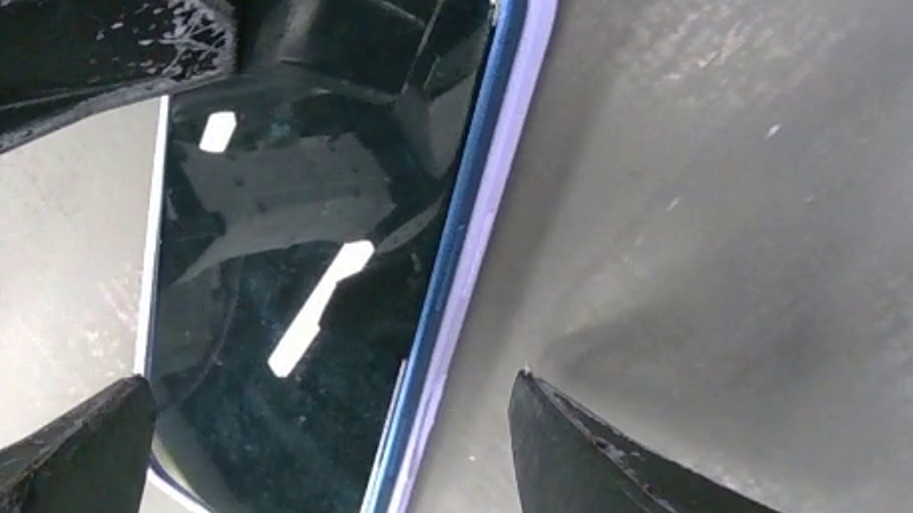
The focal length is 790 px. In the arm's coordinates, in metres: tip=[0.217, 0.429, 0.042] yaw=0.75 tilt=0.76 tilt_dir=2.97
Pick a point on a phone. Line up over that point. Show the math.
Phone: pixel (326, 182)
Where the gripper would land: (357, 376)
Error right in the image ≈ -0.007 m
Error up in the image ≈ 0.038 m
Image right, in the arm's axes = (cos(yaw), sin(yaw)) = (cos(0.75), sin(0.75)) = (0.732, 0.682)
Image up, in the arm's axes = (-sin(yaw), cos(yaw)) = (-0.682, 0.732)
Move = error right × image right + error up × image up = -0.007 × (0.732, 0.682) + 0.038 × (-0.682, 0.732) = (-0.031, 0.023) m
New position = tip + move = (0.217, 0.429) + (-0.031, 0.023) = (0.186, 0.452) m
Length of the move = √((-0.031)² + 0.023²) = 0.039 m
Lined up already (within 0.02 m)? 0.039 ≥ 0.02, so no
